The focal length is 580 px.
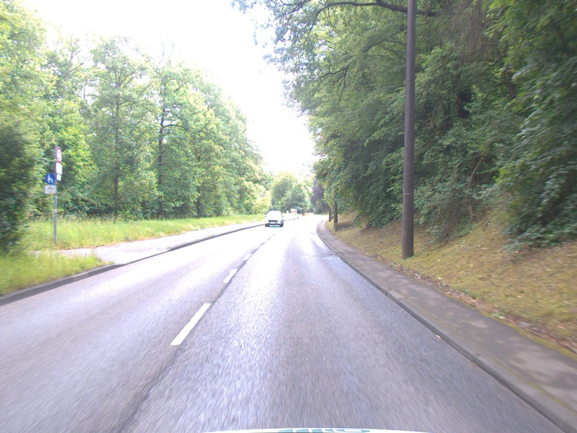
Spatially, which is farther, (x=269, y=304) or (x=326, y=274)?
(x=326, y=274)

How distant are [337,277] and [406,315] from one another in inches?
218

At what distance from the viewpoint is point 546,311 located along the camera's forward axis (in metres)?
7.61

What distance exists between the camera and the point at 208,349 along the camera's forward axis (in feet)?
21.8

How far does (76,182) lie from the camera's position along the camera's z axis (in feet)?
144

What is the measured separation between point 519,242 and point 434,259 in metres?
3.50

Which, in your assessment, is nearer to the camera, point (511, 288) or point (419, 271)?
point (511, 288)

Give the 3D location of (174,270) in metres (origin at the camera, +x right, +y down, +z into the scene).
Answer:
(-3.04, 1.37, 15.51)

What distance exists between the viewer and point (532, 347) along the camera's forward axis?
6266 mm

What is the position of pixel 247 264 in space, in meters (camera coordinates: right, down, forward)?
(-1.26, 1.38, 17.75)

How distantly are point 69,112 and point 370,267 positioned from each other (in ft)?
126

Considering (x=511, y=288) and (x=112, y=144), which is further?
(x=112, y=144)

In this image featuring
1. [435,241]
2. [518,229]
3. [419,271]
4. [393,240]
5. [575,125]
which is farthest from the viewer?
[393,240]

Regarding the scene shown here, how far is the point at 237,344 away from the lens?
6928 millimetres

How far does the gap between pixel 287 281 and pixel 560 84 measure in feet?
22.5

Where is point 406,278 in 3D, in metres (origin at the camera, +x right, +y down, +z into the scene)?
(2.66, 1.32, 13.03)

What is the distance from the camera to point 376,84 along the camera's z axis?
29.6 metres

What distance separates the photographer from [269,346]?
692 cm

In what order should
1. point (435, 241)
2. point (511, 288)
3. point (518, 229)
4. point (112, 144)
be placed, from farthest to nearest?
point (112, 144), point (435, 241), point (518, 229), point (511, 288)

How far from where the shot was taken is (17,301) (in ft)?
32.6

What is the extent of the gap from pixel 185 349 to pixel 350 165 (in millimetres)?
22618

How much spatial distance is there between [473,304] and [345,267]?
7695 mm

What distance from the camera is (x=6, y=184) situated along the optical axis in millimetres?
14020
